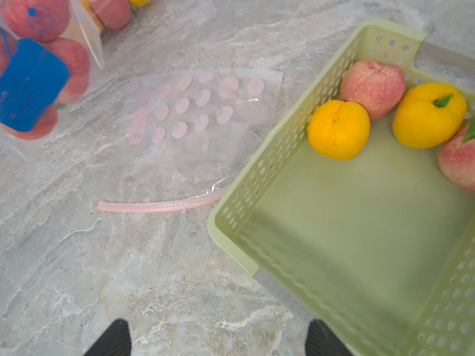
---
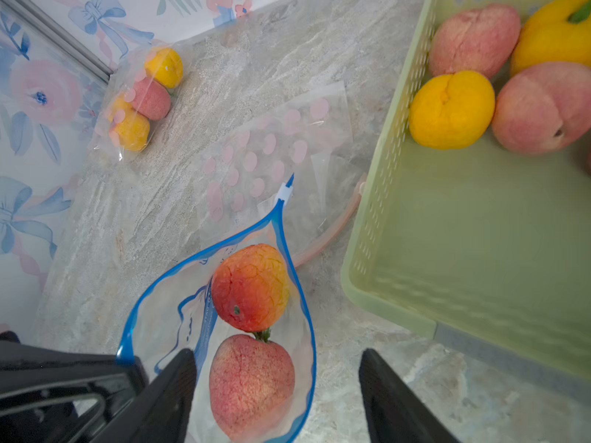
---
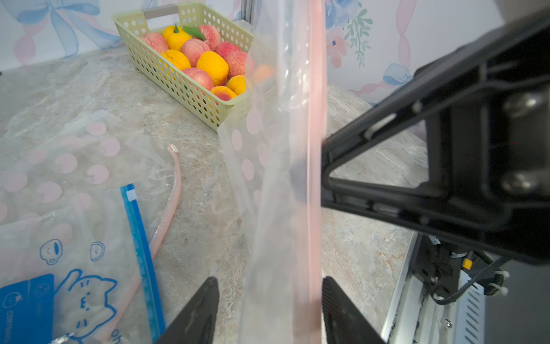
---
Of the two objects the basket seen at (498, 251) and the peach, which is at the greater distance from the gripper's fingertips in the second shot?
peach
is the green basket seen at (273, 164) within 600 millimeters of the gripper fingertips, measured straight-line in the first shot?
Yes.
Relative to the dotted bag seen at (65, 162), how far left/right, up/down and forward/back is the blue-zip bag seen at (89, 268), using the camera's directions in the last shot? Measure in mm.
right by 87, down by 118, back by 56
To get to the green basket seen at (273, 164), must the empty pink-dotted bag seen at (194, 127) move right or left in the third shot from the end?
right
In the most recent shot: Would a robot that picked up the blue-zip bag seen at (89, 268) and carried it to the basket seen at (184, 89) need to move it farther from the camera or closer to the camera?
farther
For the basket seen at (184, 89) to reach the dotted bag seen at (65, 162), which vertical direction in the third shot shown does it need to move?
down
